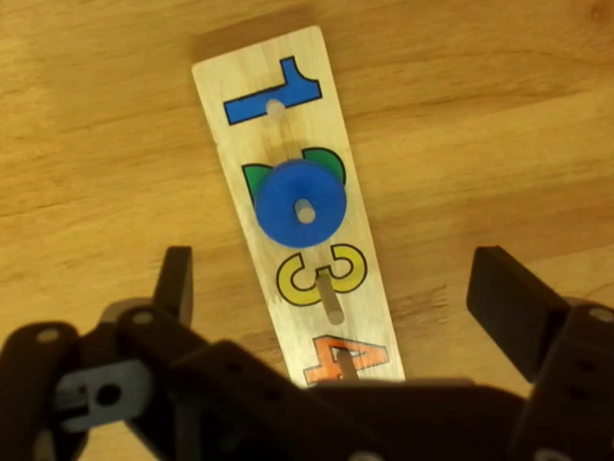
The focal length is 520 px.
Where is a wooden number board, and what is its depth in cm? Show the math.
Location: (266, 82)
Endpoints: (244, 233), (363, 201)
Apparent span = sqrt((363 - 244)^2 + (233 - 201)^2) = 123 px
Real span ≈ 5.2 cm
Depth = focal length * real span / apparent span = 520 * 5.2 / 123 = 22.0 cm
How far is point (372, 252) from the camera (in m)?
0.22
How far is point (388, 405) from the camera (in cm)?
9.0
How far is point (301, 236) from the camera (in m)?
0.21
